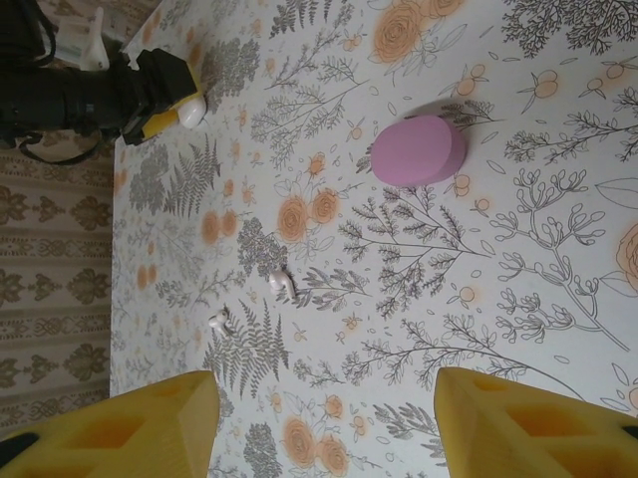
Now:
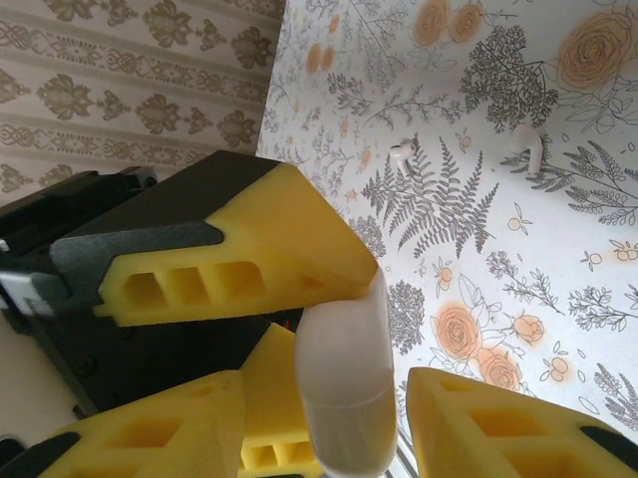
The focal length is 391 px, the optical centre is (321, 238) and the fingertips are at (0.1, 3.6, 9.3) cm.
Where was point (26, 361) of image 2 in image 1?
out of view
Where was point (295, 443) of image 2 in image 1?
out of view
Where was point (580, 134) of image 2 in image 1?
[305, 265]
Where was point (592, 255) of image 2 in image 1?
[339, 334]
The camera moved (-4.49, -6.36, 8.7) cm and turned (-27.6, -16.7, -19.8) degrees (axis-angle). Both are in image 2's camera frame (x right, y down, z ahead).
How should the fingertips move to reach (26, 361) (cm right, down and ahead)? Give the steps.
Match in image 1: out of view, so can't triangulate
Depth by eye: about 10.6 cm
Right of the camera = (x - centre x) * depth / focal length = (26 - 321) * 10.6 / 391 = -8.0 cm
Down from the camera = (y - centre y) * depth / focal length = (361 - 238) * 10.6 / 391 = 3.3 cm
From the fingertips = (right, down, depth) - fingertips = (-8.0, 3.3, 10.6) - (0.1, 3.6, 9.3) = (-8.1, -0.3, 1.3) cm
Between the fingers? no
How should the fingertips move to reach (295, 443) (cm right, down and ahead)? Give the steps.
Match in image 1: out of view, so can't triangulate
Depth by eye: about 12.0 cm
Right of the camera = (x - centre x) * depth / focal length = (295 - 321) * 12.0 / 391 = -0.8 cm
Down from the camera = (y - centre y) * depth / focal length = (443 - 238) * 12.0 / 391 = 6.3 cm
From the fingertips = (right, down, depth) - fingertips = (-0.8, 6.3, 12.0) - (0.1, 3.6, 9.3) = (-0.9, 2.7, 2.7) cm
Between the fingers? no
